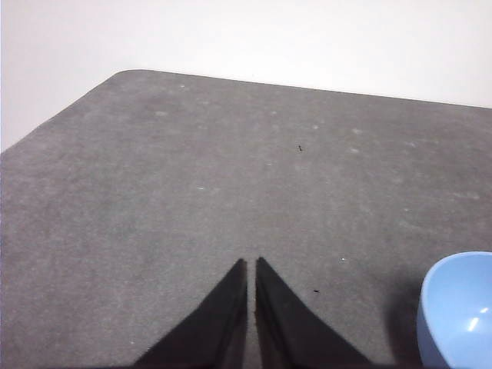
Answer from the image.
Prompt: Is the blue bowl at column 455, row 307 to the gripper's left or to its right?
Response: right

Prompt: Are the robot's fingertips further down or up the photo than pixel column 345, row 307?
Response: up

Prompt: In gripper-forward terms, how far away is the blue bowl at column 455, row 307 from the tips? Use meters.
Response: 0.093

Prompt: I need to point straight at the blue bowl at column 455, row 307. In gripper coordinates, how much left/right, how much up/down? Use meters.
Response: 0.140 right, 0.094 down

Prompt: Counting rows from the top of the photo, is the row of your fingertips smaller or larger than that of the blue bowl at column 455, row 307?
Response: smaller

